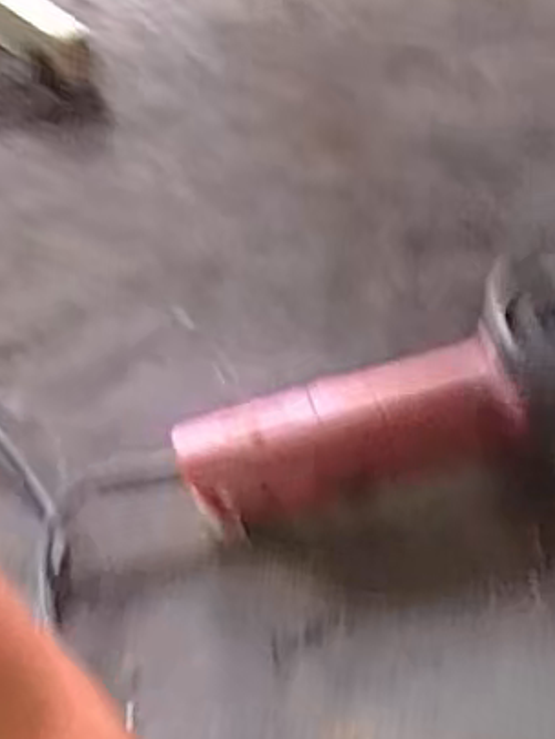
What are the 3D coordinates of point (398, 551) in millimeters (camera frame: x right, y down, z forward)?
(72, 107, 637)

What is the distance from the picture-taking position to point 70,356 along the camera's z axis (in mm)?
745

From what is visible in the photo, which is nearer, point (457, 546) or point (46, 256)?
point (457, 546)

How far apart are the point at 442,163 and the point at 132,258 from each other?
246 millimetres

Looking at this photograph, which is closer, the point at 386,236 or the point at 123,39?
the point at 386,236

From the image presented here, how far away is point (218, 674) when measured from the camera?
58.5cm

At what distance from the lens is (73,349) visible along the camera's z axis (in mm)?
747

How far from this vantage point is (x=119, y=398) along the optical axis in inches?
27.83

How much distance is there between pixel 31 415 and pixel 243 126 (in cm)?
32.9

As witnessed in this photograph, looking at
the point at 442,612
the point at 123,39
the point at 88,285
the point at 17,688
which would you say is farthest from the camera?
the point at 123,39

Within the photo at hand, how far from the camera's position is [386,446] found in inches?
24.72

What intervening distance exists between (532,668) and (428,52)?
1.842 feet

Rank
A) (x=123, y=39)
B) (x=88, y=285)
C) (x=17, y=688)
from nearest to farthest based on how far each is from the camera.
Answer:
(x=17, y=688), (x=88, y=285), (x=123, y=39)

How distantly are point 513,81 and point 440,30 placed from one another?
7.7 cm

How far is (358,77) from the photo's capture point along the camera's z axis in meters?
0.976

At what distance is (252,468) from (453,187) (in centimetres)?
32.2

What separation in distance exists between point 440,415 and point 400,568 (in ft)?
0.309

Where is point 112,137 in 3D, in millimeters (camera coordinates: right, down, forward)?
(-129, -184, 906)

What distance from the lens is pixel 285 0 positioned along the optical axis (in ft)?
3.368

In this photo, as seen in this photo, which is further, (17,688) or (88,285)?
(88,285)

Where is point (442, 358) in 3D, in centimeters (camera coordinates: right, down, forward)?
(9.6, -0.6, 62.9)

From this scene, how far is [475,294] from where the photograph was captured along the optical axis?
0.727 metres

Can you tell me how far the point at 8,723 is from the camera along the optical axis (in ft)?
1.008
